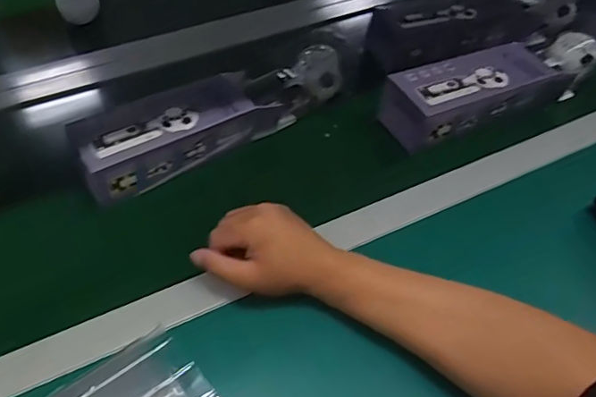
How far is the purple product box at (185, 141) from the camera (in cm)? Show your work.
Endpoints: (83, 174), (285, 105)
Real size ≈ 23.7 cm
Apparent size = √((285 − 83)² + (174 − 105)²) = 213 px
Focal length ≈ 520 px
Distance from the camera = focal length × real size ÷ apparent size = 520 × 23.7 ÷ 213 = 57.9 cm
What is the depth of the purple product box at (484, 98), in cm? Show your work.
Endpoints: (379, 121), (544, 62)
Real size ≈ 21.2 cm
Apparent size = √((544 − 379)² + (121 − 62)²) = 175 px
Distance from the camera = focal length × real size ÷ apparent size = 520 × 21.2 ÷ 175 = 63.0 cm
